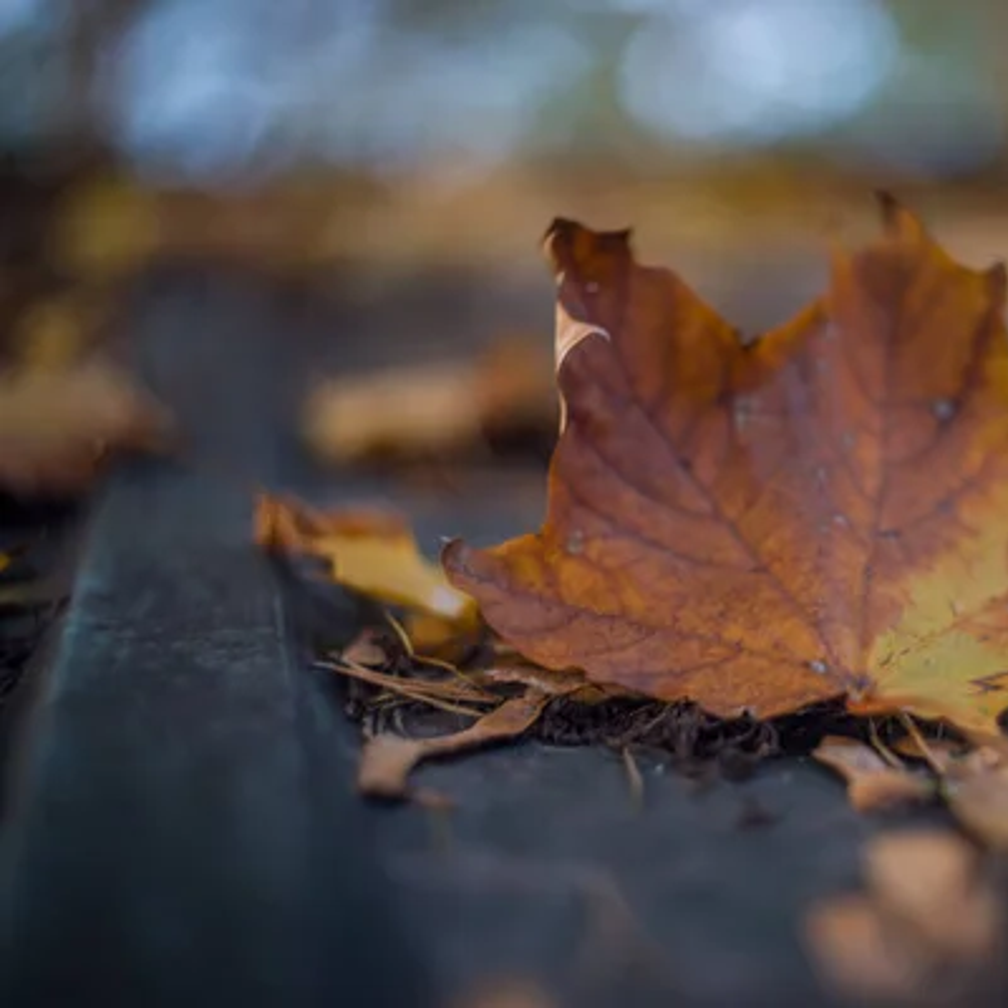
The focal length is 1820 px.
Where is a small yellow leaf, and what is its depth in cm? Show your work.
Position in the image: (364, 555)
Opposite edges: (258, 505), (475, 608)
Size in pixels = sqrt((475 - 258)^2 + (608 - 505)^2) = 240 px
Actual size: about 3.3 cm
Depth = focal length * actual size / size in pixels = 1820 * 3.3 / 240 = 25.0 cm
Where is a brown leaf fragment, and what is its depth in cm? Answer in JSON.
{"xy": [830, 495], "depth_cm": 23.1}
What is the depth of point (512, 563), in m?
0.214
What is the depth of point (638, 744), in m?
0.211
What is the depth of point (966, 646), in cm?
21.8
